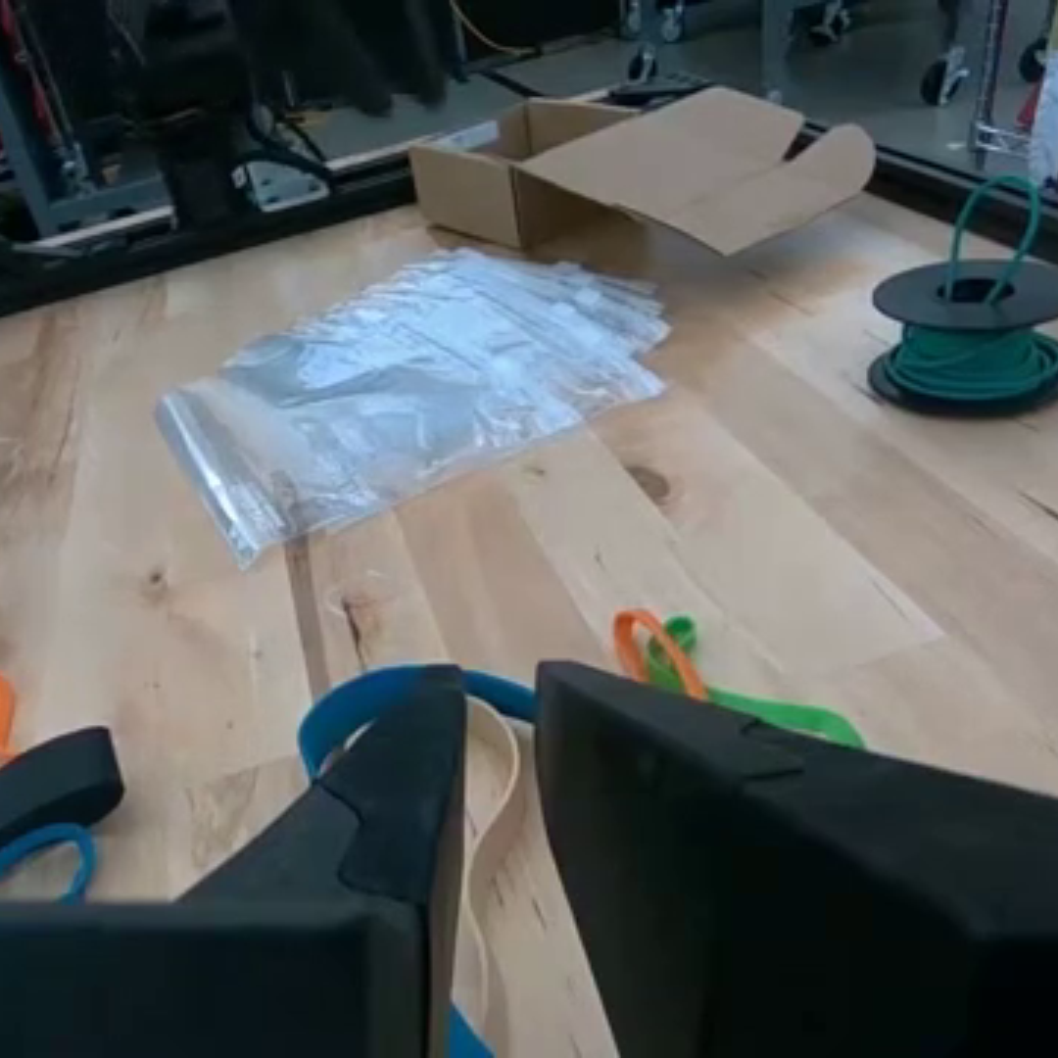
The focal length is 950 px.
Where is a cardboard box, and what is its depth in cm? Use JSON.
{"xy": [680, 166], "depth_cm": 51.2}
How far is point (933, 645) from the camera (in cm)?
25.8
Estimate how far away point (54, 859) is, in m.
0.26
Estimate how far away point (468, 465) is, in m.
0.38
